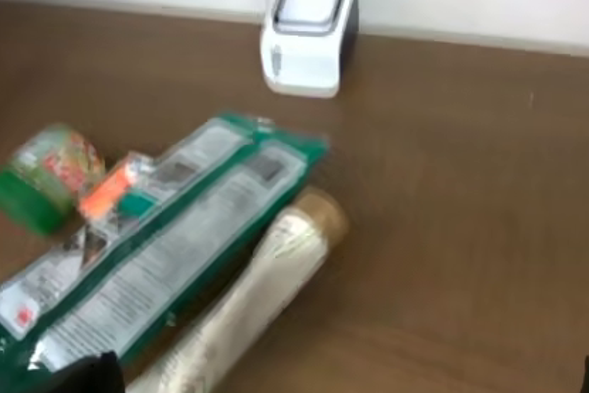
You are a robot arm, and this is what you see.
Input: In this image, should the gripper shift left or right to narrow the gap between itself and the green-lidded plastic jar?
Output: left
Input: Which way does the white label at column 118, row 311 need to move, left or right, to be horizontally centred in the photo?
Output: right
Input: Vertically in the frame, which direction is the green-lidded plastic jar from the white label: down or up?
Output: up
